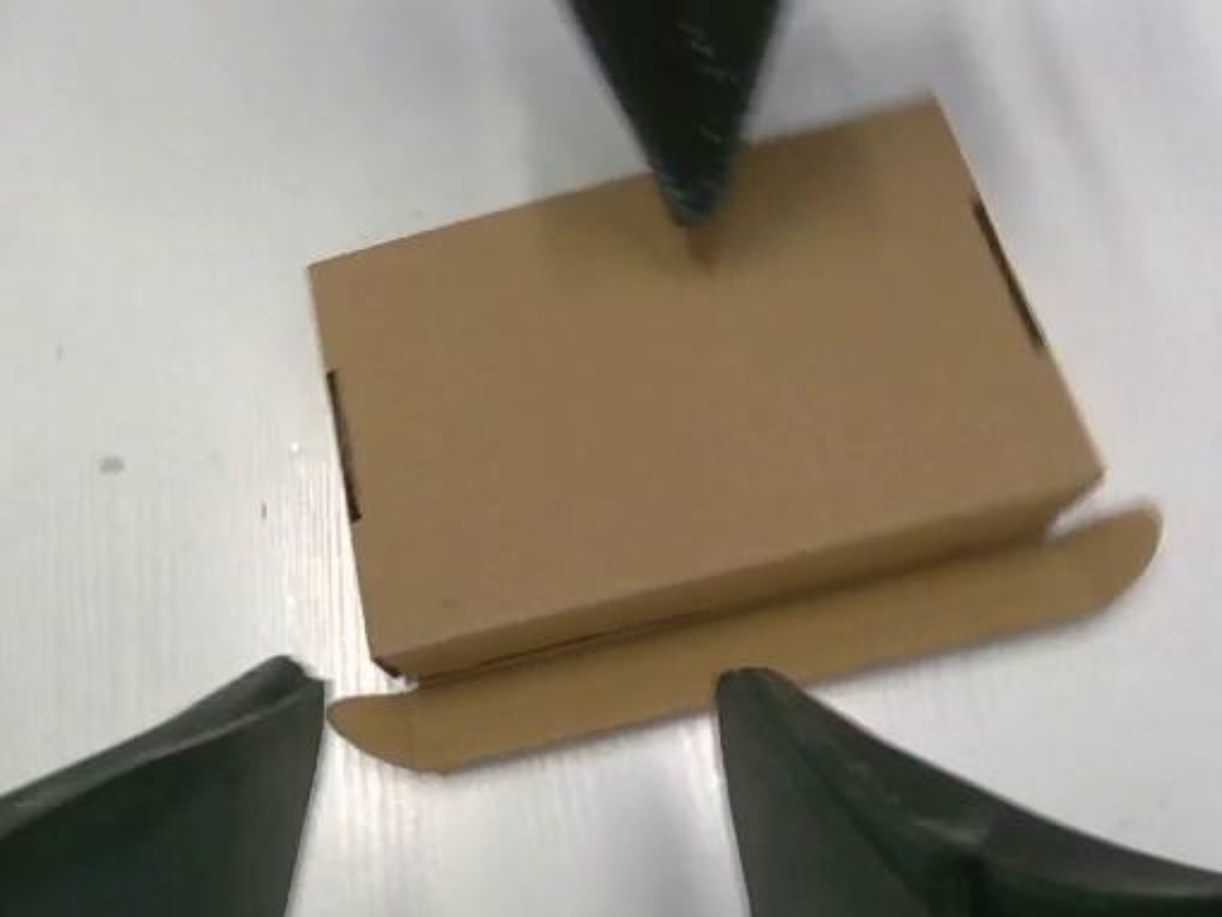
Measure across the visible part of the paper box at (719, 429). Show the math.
Real size ≈ 19.8 cm
Opposite edges: (354, 521), (1046, 348)
Apparent size = √((1046 − 354)² + (521 − 348)²) = 713 px
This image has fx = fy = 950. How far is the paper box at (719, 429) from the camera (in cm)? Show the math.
Distance = focal length × real size / apparent size = 950 × 19.8 / 713 = 26.4 cm
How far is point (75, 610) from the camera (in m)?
0.30
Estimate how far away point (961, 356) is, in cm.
26.2
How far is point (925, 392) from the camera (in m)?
0.26
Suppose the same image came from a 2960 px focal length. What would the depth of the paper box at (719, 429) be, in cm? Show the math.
Distance = focal length × real size / apparent size = 2960 × 19.8 / 713 = 82.2 cm
